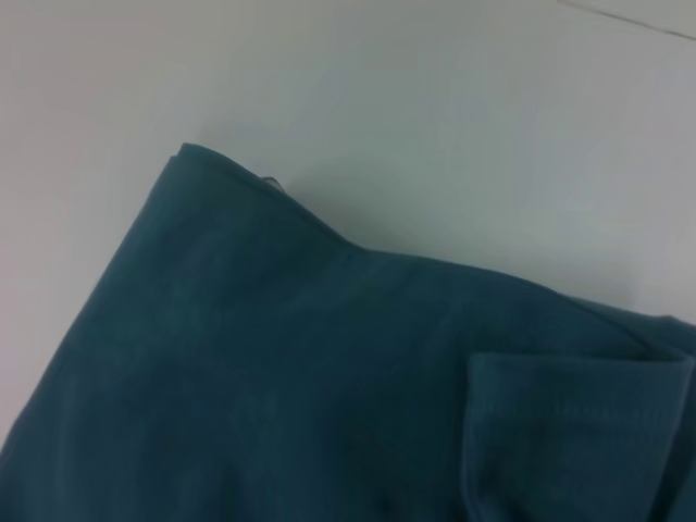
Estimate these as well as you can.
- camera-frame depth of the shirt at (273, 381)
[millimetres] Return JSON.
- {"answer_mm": 198}
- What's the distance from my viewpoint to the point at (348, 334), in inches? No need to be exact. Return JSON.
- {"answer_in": 8}
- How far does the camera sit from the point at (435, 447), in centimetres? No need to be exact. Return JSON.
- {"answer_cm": 19}
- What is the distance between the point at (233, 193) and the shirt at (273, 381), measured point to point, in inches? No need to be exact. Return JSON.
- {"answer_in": 3}
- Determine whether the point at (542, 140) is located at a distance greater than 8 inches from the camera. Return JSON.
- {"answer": true}
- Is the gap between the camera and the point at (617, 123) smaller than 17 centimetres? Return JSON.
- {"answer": false}
